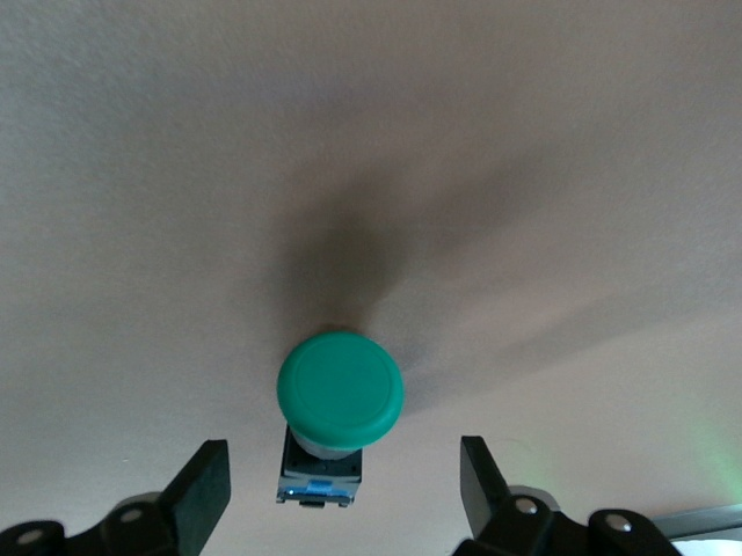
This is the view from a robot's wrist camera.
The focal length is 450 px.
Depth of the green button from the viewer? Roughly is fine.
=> Roughly 5 inches.
